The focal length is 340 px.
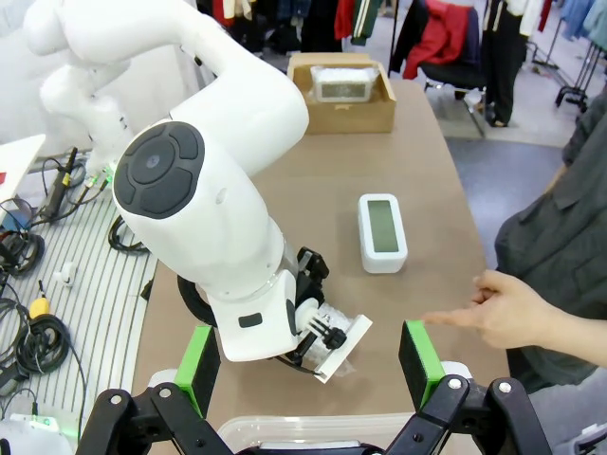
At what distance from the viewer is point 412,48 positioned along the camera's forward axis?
2.012 metres

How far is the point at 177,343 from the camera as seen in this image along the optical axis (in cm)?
50.9

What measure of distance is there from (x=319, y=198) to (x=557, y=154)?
235.9 centimetres

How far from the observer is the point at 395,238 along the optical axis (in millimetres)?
551

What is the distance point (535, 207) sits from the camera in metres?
0.563

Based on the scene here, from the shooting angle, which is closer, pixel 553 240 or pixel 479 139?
pixel 553 240

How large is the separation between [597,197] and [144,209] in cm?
57.2

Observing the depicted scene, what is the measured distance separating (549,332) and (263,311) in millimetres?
315

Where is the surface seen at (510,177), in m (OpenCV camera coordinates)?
(1.302, -0.361, 1.897)

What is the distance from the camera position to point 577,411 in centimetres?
108.9

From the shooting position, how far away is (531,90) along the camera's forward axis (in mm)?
2531

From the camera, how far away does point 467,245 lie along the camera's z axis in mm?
589

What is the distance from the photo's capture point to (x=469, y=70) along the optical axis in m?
1.911

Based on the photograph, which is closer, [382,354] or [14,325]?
[382,354]

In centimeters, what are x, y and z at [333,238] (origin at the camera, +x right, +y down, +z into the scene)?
(5.1, 0.7, 61.2)

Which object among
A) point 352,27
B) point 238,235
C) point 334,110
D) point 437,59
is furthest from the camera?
point 437,59

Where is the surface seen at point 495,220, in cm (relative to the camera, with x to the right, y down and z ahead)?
(105.8, -8.0, 171.7)

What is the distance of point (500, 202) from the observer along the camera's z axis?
5.864 ft

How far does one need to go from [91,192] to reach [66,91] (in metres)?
0.343

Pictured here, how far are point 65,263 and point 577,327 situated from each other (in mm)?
1024

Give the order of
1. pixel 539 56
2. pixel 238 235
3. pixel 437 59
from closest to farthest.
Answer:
1. pixel 238 235
2. pixel 437 59
3. pixel 539 56

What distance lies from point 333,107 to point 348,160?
0.124m

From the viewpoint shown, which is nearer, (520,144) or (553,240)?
(553,240)
